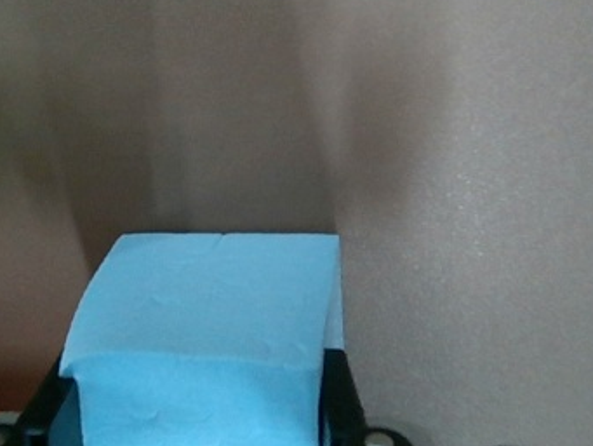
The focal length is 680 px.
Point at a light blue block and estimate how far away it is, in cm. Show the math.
Position in the image: (199, 340)
Opposite edges: (82, 398), (317, 398)
Size in pixels = 317 - 82 = 235 px
True size ≈ 4.7 cm
Depth = focal length * true size / size in pixels = 680 * 4.7 / 235 = 13.6 cm
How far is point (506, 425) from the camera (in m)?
0.195
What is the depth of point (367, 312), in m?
0.189
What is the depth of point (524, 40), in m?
0.161
